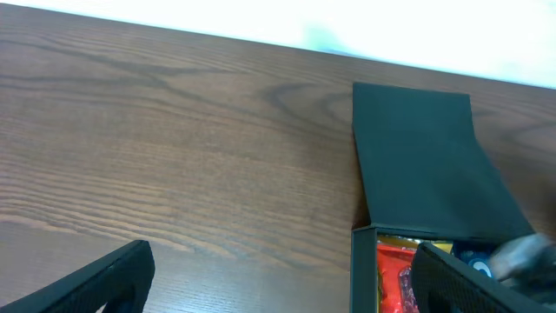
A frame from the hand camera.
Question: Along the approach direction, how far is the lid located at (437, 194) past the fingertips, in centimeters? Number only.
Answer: 23.7

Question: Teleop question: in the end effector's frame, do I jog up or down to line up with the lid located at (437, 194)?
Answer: down

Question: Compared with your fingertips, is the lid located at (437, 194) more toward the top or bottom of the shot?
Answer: top

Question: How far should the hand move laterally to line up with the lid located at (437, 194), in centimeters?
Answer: right by 20.5

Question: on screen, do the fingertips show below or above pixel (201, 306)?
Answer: above

